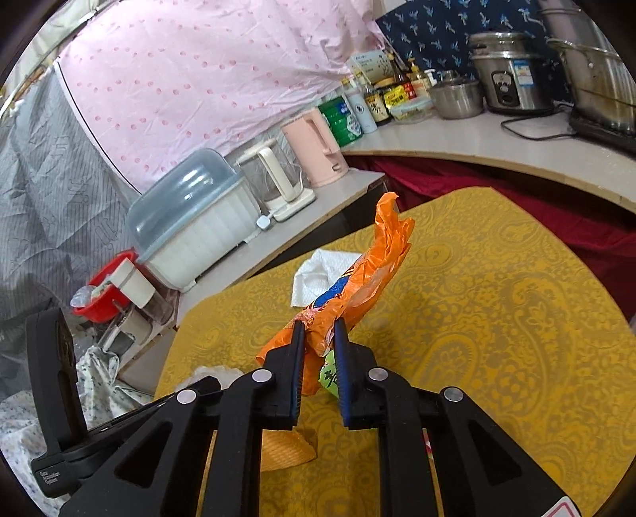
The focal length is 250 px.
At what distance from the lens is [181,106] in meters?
0.59

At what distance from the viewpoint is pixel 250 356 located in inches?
12.33

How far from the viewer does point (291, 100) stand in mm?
772

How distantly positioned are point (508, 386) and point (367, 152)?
695mm

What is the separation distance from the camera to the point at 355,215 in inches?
25.88

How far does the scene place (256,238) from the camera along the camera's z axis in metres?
0.69

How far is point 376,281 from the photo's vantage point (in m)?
0.13

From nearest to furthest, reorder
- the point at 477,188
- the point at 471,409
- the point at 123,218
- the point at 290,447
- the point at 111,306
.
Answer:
the point at 471,409 < the point at 290,447 < the point at 477,188 < the point at 111,306 < the point at 123,218

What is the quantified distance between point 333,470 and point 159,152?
915 millimetres

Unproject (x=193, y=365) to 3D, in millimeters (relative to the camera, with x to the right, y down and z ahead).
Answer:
(-212, 164, 351)

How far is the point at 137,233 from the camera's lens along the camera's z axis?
0.57 meters

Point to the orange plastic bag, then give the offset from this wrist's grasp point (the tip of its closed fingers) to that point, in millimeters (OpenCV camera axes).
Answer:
(370, 275), offset (27, -32, 8)

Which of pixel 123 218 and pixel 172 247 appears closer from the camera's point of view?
pixel 172 247

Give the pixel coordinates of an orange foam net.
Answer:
(286, 449)

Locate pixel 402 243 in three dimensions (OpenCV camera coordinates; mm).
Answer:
(50, -15, 144)

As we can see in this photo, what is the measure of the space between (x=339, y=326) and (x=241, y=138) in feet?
2.79

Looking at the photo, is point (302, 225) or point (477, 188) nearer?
point (477, 188)

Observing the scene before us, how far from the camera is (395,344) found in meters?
0.23

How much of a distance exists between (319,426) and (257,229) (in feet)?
1.95
